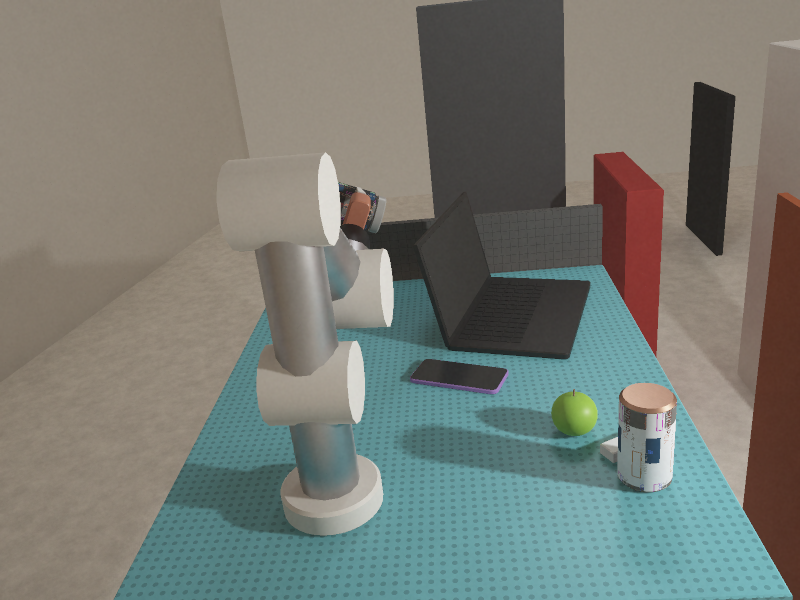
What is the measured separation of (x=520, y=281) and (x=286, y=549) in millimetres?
814

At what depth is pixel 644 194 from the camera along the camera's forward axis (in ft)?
7.464

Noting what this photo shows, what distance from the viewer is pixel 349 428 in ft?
2.868

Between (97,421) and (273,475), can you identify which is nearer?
(273,475)

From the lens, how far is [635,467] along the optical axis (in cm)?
87.5

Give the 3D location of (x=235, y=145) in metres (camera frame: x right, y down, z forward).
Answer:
(-1.323, -1.243, 5.790)

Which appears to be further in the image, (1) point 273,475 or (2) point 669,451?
(1) point 273,475

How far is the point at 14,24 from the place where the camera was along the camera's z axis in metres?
3.540

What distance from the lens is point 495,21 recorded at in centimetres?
256.8

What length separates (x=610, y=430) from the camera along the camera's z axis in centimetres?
101.2

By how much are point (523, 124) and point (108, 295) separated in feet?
8.979

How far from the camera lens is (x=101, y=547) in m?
2.306

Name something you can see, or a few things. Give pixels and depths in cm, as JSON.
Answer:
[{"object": "can", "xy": [646, 436], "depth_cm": 85.0}, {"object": "laptop", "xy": [493, 301], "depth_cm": 141.5}]

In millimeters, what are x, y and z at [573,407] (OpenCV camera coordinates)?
(236, 146, 980)

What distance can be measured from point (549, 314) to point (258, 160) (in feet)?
2.446

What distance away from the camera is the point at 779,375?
1.548 metres

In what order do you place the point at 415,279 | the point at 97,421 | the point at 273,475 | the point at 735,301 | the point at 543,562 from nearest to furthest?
the point at 543,562
the point at 273,475
the point at 415,279
the point at 97,421
the point at 735,301

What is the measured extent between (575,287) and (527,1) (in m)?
1.506
